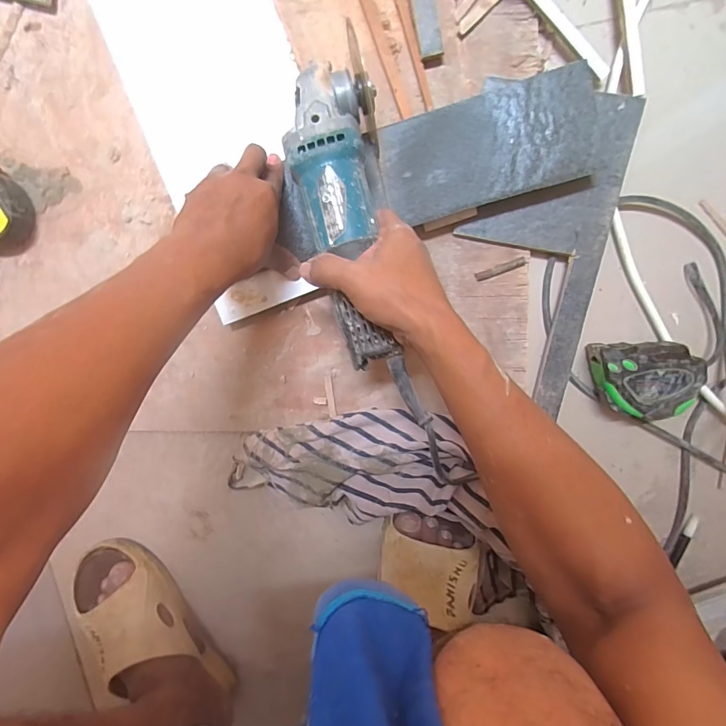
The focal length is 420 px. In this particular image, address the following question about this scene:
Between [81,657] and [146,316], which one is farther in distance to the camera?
[81,657]

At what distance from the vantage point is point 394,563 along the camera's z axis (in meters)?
0.439

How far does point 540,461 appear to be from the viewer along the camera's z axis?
0.902 feet

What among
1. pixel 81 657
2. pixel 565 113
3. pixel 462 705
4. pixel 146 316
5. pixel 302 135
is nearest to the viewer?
pixel 462 705

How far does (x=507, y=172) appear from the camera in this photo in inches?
15.16

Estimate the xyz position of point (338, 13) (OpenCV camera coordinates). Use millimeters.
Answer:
(-24, -339, 403)

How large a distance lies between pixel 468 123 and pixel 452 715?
422 millimetres

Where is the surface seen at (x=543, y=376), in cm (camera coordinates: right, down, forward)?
(19.4, 1.5, 44.7)

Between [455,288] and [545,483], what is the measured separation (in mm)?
234

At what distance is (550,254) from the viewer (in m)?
0.435

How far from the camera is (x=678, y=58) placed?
398 millimetres

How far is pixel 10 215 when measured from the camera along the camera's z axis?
422 mm

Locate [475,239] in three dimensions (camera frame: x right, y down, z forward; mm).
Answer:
(117, -128, 430)

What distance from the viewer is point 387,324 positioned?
0.308 meters

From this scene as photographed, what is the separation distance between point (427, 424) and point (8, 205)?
0.468 meters

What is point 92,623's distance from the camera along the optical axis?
0.473 metres

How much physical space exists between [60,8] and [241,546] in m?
0.605

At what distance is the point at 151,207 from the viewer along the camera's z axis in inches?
17.51

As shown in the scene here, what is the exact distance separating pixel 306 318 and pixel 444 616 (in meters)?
0.345

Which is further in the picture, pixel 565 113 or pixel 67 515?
pixel 565 113

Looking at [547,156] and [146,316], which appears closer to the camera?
[146,316]

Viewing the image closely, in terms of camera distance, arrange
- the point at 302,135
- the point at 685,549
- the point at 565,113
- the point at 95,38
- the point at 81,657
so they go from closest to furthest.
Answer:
the point at 302,135 → the point at 565,113 → the point at 95,38 → the point at 685,549 → the point at 81,657

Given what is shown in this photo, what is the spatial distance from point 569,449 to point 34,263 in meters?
0.561
